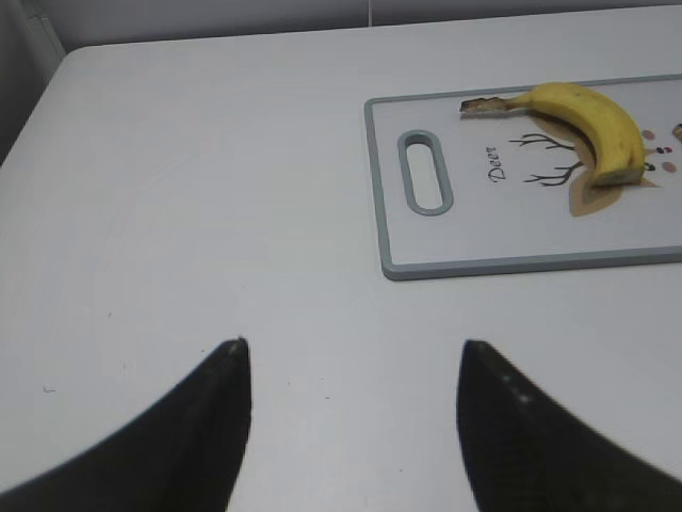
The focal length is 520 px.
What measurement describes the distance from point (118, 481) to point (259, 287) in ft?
1.153

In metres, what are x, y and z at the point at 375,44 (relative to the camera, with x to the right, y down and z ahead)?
(0.037, -0.233, 0.627)

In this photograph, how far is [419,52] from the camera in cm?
60.9

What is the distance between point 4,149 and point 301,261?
428 millimetres

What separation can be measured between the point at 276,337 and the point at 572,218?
0.843 ft

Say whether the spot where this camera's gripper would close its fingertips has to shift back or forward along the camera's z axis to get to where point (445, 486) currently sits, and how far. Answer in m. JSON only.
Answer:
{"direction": "forward", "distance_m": 0.194}

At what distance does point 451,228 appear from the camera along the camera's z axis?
0.432 metres

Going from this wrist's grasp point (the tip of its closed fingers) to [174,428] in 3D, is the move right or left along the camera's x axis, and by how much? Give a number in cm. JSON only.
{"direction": "left", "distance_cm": 2.8}

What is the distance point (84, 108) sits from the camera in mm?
587

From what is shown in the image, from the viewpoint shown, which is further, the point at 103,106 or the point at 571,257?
the point at 103,106

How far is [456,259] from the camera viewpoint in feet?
1.349

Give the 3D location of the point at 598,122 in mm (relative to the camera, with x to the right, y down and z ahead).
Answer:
(223, -103, 463)

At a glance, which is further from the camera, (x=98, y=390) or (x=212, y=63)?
(x=212, y=63)

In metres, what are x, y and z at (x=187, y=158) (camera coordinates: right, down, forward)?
(-0.156, -0.080, 0.521)

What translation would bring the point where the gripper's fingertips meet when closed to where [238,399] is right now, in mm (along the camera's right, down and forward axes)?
(-24, 0, -14)

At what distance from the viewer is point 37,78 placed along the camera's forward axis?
682mm

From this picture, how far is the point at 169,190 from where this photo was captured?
493mm

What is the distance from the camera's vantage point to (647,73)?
1.812 ft

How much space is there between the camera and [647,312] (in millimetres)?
377

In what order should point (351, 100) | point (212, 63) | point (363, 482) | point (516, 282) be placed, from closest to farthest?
point (363, 482), point (516, 282), point (351, 100), point (212, 63)

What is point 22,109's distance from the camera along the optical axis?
652 millimetres

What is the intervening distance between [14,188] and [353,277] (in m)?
0.349

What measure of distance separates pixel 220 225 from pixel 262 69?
0.782ft

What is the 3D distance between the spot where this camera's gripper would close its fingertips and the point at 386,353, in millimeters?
257

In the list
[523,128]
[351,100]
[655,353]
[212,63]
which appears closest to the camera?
[655,353]

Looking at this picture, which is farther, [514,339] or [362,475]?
[514,339]

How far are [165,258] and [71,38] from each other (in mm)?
409
